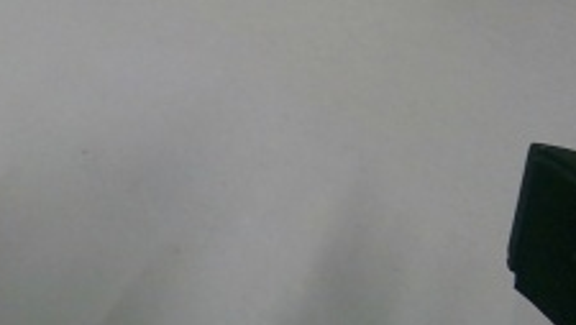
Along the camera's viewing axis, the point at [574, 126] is 197 mm out.
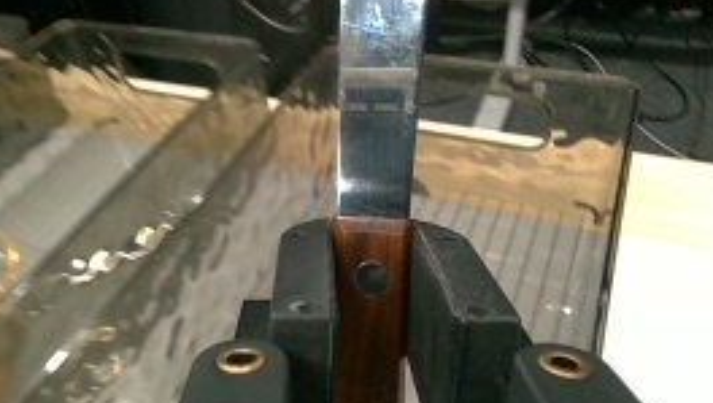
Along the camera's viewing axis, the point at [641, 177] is 338 mm out.
